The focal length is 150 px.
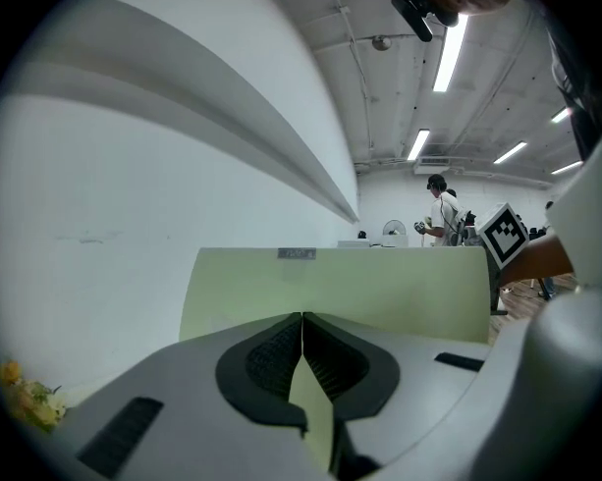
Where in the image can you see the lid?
(339, 292)

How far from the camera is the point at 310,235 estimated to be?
112.5cm

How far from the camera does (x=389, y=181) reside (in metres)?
4.228

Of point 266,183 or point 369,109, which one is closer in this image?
point 266,183

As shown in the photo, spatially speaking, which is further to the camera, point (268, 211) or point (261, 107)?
point (268, 211)

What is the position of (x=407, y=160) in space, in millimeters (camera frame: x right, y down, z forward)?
(2798, -2107, 3120)

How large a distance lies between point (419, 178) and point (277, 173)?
529.2cm

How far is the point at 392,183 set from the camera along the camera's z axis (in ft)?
13.749

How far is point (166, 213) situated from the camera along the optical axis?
28.6cm

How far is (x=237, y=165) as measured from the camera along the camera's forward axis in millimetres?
485

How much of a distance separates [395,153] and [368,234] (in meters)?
2.560

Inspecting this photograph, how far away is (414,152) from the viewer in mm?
2509

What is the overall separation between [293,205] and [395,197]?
4638mm

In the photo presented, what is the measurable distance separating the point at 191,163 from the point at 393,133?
397.7cm

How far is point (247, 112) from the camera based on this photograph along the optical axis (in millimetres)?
411

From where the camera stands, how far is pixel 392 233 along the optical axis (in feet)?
11.905

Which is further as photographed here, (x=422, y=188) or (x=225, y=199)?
(x=422, y=188)

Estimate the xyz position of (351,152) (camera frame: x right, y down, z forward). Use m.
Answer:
(1.305, -2.293, 3.406)
